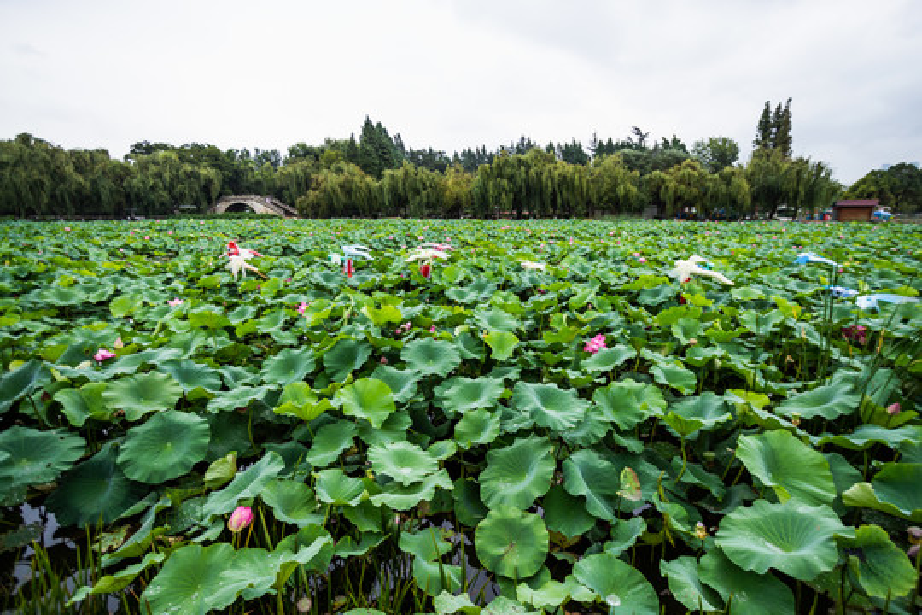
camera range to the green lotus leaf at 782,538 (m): 1.83
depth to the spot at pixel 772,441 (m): 1.94
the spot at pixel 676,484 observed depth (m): 2.00
